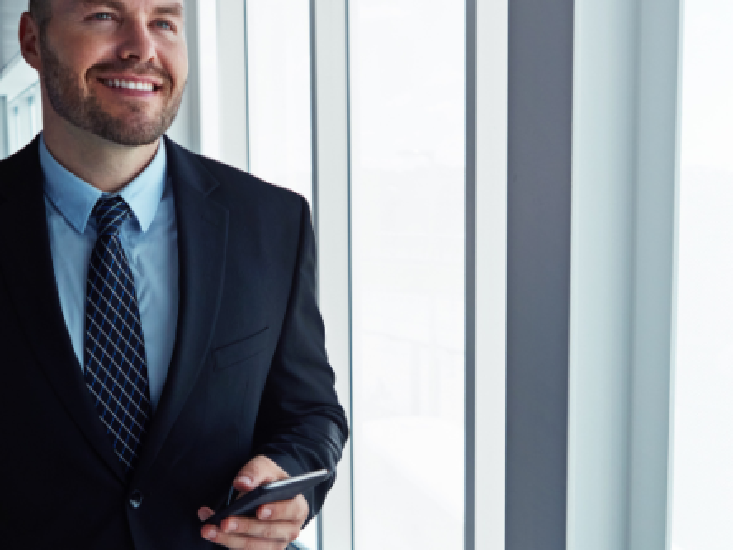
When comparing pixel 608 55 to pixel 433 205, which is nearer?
pixel 608 55

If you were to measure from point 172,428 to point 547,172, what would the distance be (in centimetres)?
92

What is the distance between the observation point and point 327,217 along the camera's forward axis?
3960 mm

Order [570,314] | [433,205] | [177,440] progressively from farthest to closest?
[433,205] → [570,314] → [177,440]

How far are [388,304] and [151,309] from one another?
7.89ft

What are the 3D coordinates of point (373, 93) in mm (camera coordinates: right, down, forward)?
(28, -694, 3706)

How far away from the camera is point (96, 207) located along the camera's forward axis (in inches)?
52.8

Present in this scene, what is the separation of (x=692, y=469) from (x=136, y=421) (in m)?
1.11

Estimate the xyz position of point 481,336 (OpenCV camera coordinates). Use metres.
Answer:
(0.34, 0.18, 2.79)

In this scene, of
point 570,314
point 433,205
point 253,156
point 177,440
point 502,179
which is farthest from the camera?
point 253,156

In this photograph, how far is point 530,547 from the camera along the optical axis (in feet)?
6.24

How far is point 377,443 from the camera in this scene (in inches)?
152

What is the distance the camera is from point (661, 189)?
5.99 feet

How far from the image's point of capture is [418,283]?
3.47m

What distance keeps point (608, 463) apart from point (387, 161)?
77.3 inches

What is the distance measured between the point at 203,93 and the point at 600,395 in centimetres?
327

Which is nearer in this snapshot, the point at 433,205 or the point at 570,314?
the point at 570,314

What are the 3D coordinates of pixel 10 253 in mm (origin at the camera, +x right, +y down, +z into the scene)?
(-482, -28, 1294)

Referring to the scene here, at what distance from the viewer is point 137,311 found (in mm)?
1308

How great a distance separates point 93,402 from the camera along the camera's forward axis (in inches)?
48.7

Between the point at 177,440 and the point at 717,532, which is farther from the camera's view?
the point at 717,532

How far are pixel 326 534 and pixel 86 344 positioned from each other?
307cm

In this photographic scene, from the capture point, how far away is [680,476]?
1.83 metres
